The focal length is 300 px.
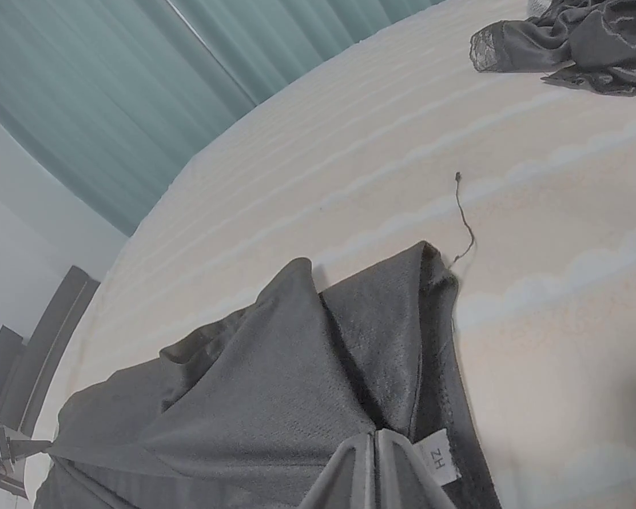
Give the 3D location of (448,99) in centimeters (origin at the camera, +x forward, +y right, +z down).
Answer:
(26.7, 12.7, -16.1)

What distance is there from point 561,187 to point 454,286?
86 mm

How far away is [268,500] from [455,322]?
0.12 meters

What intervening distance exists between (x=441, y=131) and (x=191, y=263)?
0.34 metres

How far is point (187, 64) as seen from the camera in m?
1.40

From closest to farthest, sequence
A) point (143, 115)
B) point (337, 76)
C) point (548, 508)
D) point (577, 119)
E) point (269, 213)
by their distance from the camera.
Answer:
point (548, 508), point (577, 119), point (269, 213), point (337, 76), point (143, 115)

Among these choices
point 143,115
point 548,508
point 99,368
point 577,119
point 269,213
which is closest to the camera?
point 548,508

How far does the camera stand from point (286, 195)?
33.7 cm

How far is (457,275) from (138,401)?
0.31 metres

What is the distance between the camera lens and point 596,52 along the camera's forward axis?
144 millimetres

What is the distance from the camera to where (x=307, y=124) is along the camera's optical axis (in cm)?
49.4

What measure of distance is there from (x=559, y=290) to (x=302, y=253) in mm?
180

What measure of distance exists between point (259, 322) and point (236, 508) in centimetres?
10.7

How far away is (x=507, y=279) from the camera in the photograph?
0.12 metres

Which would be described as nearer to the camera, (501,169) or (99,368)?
(501,169)

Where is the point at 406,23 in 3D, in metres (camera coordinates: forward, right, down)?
(0.777, 0.248, -0.729)

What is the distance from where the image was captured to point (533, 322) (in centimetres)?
10.1

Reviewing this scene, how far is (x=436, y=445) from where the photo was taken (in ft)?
0.30

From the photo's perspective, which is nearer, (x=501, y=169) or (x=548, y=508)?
(x=548, y=508)

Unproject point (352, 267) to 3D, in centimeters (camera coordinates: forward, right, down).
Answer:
(19.1, 2.2, 0.9)

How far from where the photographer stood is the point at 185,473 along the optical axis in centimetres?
15.2

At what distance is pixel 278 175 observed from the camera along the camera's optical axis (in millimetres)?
401

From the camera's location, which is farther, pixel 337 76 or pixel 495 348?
pixel 337 76
